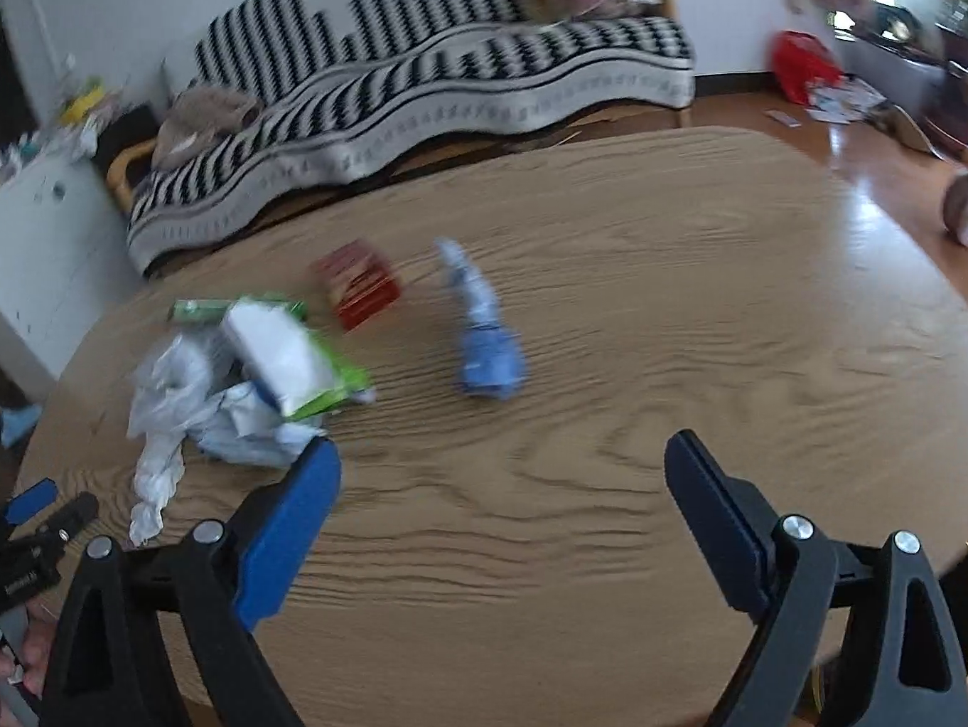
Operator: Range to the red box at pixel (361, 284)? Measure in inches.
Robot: Close to 13.6 inches.
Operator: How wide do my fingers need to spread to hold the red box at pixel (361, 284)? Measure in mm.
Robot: Maybe 60 millimeters.
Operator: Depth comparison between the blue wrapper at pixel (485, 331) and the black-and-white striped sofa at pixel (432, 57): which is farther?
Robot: The black-and-white striped sofa is the farther one.
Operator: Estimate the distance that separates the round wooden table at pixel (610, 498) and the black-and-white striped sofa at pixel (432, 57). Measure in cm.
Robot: Close to 110.8 centimeters.
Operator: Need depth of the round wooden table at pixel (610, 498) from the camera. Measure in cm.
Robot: 21.0 centimeters or so.
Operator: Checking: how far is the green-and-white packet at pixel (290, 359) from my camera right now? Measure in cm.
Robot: Roughly 26.4 centimeters from the viewpoint.
